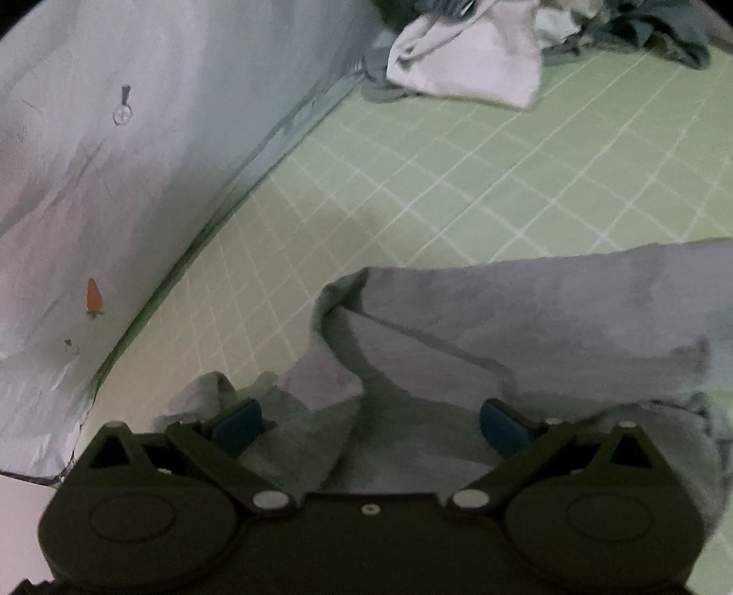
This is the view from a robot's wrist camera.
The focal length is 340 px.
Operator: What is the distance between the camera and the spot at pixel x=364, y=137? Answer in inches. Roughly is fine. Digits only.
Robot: 14
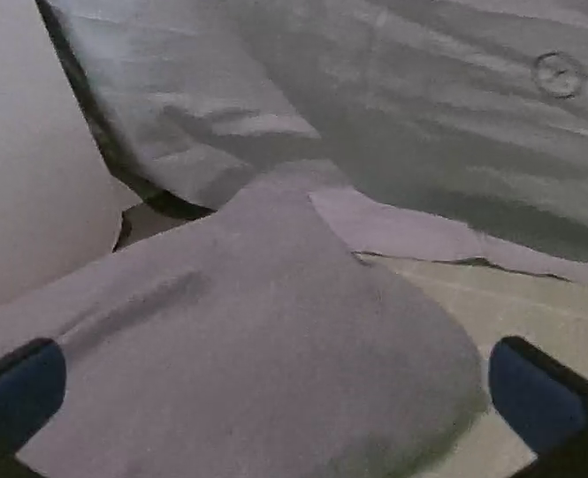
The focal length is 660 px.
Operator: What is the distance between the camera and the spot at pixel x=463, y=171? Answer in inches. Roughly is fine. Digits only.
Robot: 17
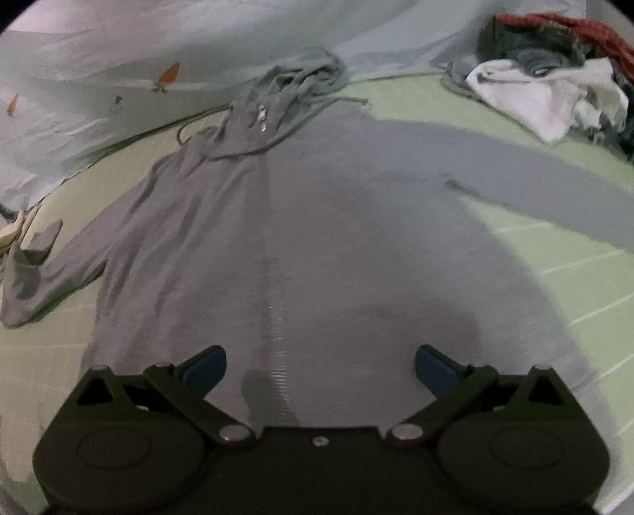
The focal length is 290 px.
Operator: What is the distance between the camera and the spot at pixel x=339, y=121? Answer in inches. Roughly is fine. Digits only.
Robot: 13
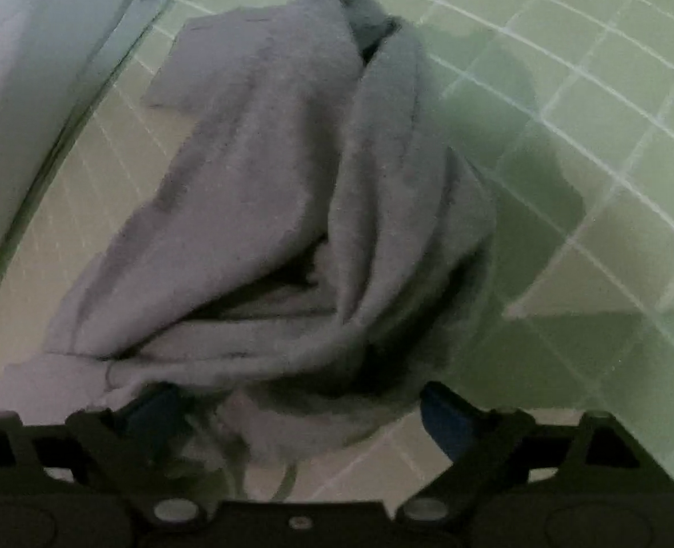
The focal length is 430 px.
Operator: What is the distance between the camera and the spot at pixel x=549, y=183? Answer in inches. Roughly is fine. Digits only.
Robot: 6
